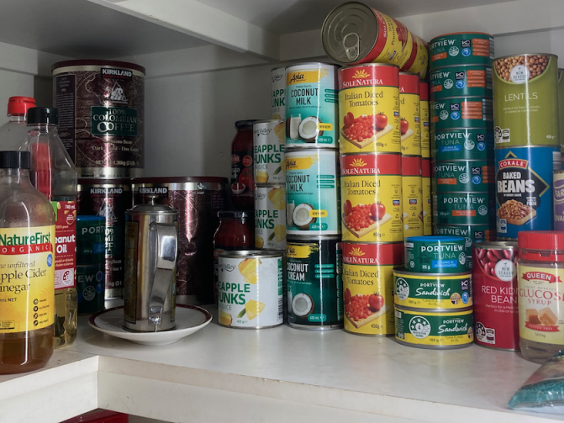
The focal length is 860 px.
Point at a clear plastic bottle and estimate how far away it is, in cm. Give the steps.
Pixel: (64, 208)
Endpoints: (44, 108), (71, 341)
Span in the image = sqrt((71 - 44)**2 + (341 - 108)**2) = 235 px
Actual span ~ 24.7 cm
Depth = focal length * actual span / span in the image = 860 * 24.7 / 235 = 90.4 cm
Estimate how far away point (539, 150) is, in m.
0.899
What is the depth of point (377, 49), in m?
0.928
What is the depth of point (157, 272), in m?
0.901
